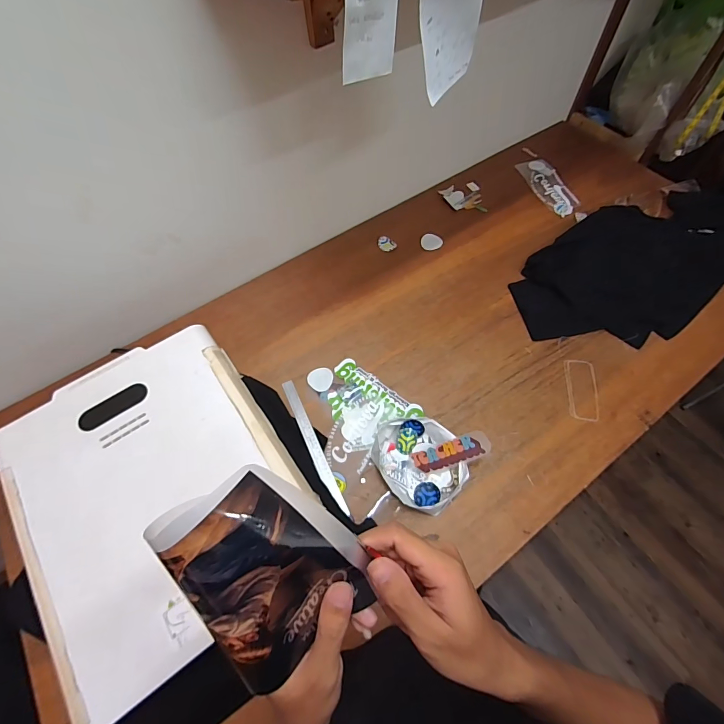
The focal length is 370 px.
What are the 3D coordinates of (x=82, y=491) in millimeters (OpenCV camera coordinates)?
(-453, 210, 605)

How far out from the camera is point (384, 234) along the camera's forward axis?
1.12 meters

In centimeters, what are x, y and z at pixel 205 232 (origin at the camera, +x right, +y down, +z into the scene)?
(-38.7, -32.1, 92.4)

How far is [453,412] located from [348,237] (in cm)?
60.1

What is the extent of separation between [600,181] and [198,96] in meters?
1.19

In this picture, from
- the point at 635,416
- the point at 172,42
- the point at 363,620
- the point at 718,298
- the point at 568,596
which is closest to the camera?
the point at 363,620

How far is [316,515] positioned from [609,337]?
96.5 cm

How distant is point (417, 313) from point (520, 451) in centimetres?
41.4

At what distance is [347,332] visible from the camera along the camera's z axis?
3.127 ft

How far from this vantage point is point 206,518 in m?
0.20

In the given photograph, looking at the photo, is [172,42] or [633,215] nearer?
[172,42]

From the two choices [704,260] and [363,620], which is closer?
[363,620]

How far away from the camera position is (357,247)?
1.09 m

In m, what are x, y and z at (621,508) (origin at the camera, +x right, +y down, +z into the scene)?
(1.043, 0.589, 1.498)

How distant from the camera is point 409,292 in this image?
101.4 centimetres

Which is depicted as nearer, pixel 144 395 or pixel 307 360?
pixel 144 395

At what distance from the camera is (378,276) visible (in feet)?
3.40

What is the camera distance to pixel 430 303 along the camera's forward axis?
99.3cm

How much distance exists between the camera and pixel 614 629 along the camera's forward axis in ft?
4.34

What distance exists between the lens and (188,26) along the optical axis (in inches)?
26.10

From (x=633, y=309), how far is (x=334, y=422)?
0.82m

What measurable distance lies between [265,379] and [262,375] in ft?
0.05

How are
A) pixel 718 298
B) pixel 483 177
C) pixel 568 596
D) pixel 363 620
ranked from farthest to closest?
pixel 568 596, pixel 483 177, pixel 718 298, pixel 363 620
